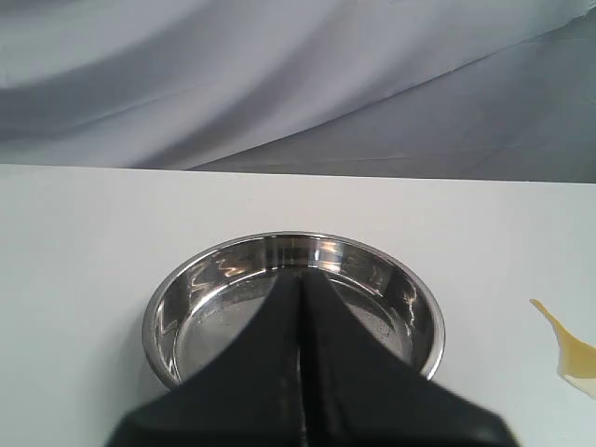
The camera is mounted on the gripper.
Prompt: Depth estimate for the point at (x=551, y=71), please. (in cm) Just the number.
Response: 106.3

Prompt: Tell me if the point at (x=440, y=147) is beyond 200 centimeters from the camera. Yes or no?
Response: no

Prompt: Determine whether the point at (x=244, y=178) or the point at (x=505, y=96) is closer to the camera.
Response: point at (x=244, y=178)

